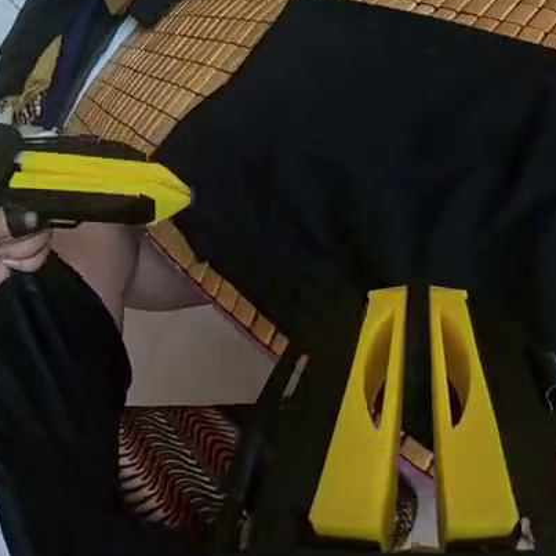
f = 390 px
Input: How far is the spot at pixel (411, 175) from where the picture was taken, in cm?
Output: ~27.3 cm
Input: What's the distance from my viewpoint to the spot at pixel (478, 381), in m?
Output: ~0.072 m
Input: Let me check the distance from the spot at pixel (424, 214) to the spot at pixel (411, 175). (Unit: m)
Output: ~0.035 m
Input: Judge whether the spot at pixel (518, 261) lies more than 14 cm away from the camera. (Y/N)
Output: Y
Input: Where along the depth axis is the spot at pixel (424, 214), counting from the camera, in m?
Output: ~0.258 m
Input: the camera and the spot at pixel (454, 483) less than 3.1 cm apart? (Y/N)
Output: N
